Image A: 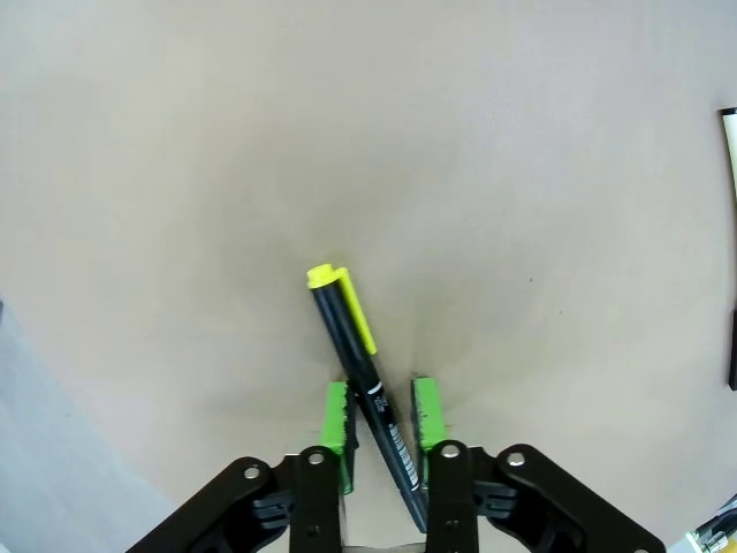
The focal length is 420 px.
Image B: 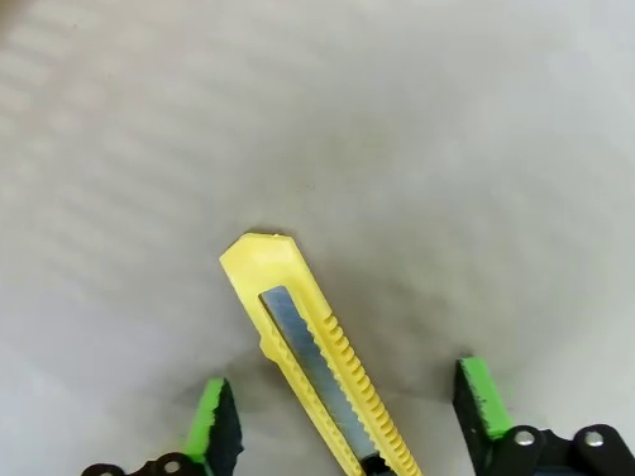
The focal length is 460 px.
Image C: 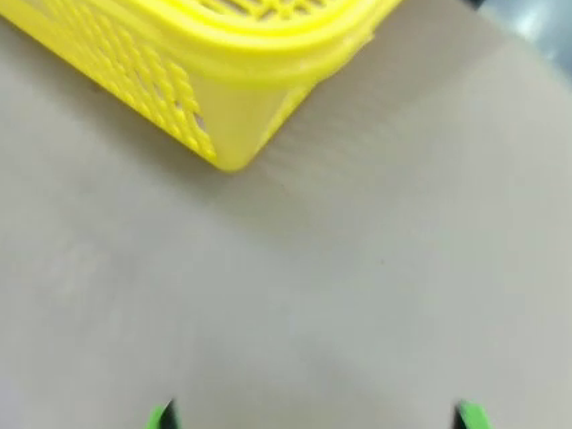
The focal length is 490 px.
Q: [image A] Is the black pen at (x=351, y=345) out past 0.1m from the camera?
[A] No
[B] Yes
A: B
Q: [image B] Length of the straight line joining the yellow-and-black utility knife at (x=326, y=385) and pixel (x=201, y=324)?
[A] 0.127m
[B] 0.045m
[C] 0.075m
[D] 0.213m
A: B
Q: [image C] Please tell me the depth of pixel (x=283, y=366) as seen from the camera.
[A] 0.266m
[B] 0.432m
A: A
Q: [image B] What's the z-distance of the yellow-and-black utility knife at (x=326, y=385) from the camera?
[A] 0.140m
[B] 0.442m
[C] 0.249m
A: A
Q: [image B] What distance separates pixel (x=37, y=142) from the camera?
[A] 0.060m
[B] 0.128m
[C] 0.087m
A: B
